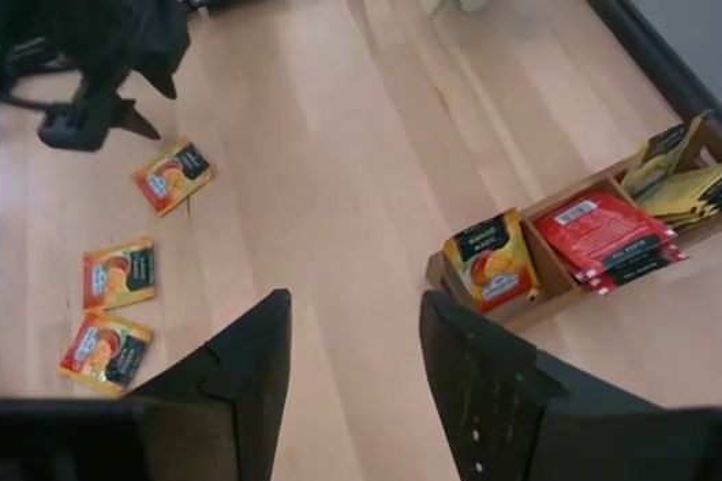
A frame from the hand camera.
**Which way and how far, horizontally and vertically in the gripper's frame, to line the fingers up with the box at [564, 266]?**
Right 17.7cm and down 8.0cm.

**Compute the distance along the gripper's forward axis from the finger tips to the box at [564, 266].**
21.3cm.

